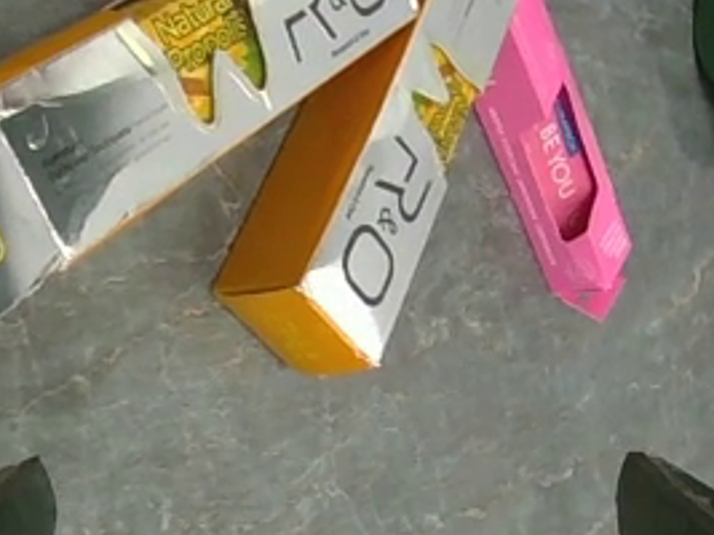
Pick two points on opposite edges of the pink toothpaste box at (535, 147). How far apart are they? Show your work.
True size ≈ 4.9 cm
Opposite edges: (498, 161), (591, 127)
Size in the image = √((591 - 498)² + (161 - 127)²) = 99 px
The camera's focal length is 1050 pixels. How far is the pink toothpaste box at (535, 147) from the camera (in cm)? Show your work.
Distance from the camera = focal length · true size / size in the image = 1050 · 4.9 / 99 = 52.0 cm
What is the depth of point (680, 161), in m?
0.681
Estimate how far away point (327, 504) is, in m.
0.397
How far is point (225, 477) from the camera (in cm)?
35.7
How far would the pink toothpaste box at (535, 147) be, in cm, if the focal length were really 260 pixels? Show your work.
Distance from the camera = focal length · true size / size in the image = 260 · 4.9 / 99 = 12.9 cm
